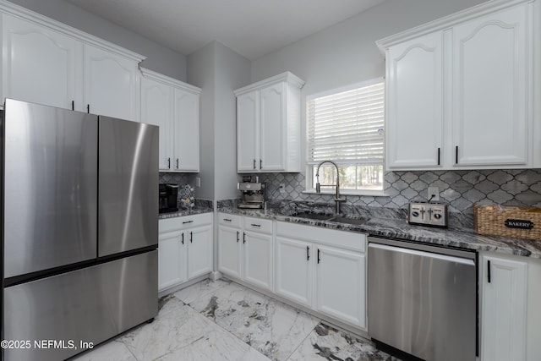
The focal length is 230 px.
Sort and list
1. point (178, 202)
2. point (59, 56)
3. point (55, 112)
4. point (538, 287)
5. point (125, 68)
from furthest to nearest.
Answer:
1. point (178, 202)
2. point (125, 68)
3. point (59, 56)
4. point (55, 112)
5. point (538, 287)

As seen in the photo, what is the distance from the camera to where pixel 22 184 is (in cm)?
144

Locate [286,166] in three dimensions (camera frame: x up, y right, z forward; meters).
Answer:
(0.17, 0.20, 2.79)

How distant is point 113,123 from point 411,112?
2388 mm

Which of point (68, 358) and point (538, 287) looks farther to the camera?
point (68, 358)

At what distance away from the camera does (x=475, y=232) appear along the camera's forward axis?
1.67 meters

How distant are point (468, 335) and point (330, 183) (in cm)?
171

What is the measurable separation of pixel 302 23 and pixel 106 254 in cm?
303

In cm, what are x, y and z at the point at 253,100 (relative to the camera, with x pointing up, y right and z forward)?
(105, -23, 304)

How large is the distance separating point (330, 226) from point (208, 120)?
2.11 meters

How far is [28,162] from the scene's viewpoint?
1461 millimetres

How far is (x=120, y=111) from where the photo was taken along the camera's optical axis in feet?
7.96

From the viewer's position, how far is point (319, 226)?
210 cm

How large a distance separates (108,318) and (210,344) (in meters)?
0.83

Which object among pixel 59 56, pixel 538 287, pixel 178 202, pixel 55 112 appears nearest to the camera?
pixel 538 287

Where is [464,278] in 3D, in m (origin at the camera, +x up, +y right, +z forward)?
(-0.61, 1.20, 1.44)

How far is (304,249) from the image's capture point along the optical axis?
7.25 feet

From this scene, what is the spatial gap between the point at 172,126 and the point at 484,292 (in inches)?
128

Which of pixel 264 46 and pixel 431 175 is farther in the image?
pixel 264 46

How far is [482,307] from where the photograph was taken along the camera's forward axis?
1.42 metres

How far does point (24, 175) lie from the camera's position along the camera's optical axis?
145 centimetres

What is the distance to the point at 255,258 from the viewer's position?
8.60 feet

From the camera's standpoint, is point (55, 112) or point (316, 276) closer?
point (55, 112)
